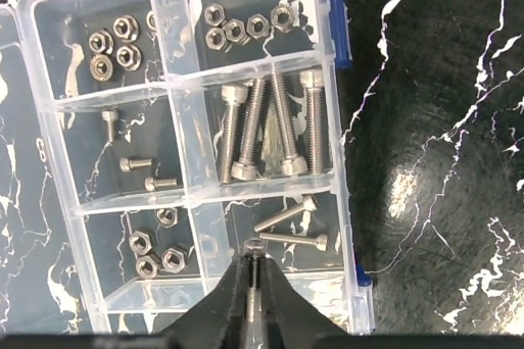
Input: Operator question: is the small screw at 307,205 on the right of the gripper? Answer yes or no.
Output: Yes.
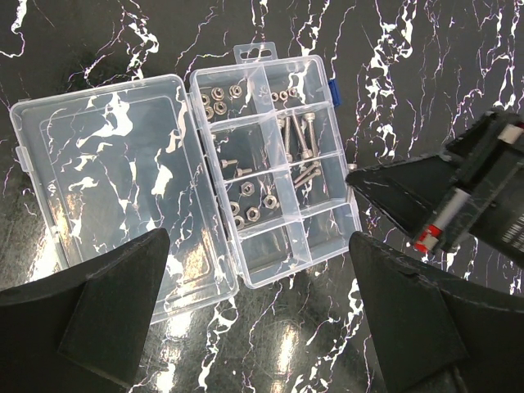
Input: Operator question: is the lid on the right of the gripper? Answer yes or no.
Output: No.
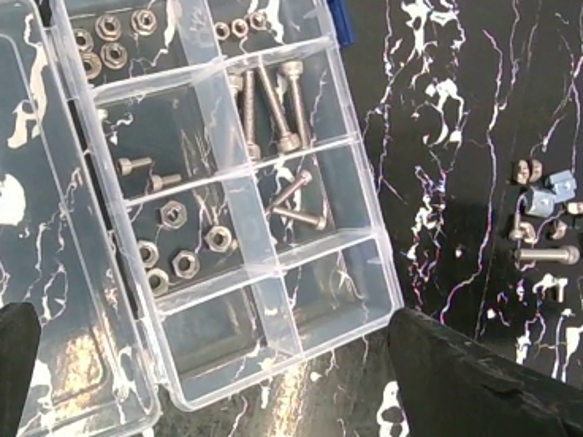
Input: Operator question: is the short screw at 290,68 on the right of the gripper? Answer yes or no.
Output: Yes.
